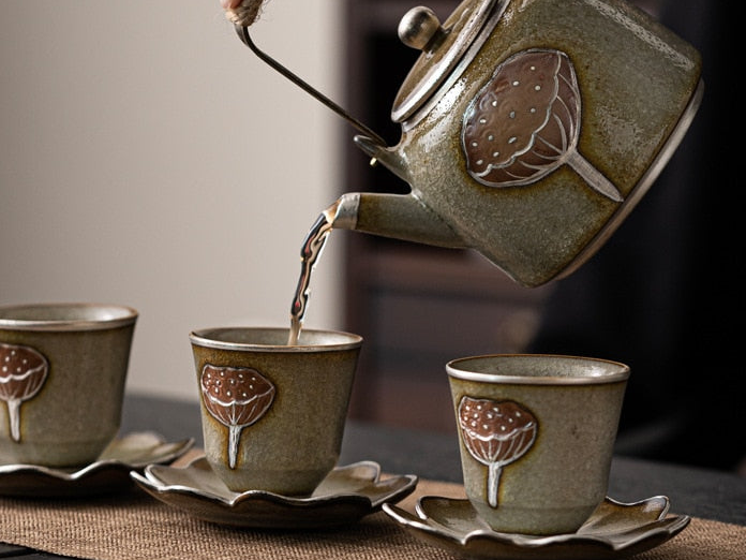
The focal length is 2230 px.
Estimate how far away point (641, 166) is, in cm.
80.0
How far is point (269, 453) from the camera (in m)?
0.845
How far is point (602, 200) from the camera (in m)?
0.800
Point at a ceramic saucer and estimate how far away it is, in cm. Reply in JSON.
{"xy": [545, 550], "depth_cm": 77.4}
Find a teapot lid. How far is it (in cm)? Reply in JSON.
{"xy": [446, 43], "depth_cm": 82.2}
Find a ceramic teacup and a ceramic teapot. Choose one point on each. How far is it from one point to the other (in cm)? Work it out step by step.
Ceramic teacup: at (537, 437), depth ≈ 79.2 cm
Ceramic teapot: at (523, 121), depth ≈ 79.5 cm
Gap across the image ≈ 11.2 cm
Depth gap = 79.5 − 79.2 = 0.3 cm
Straight-line distance = √(gap across the image² + depth gap²) = √(11.2² + 0.3²) = 11.2 cm
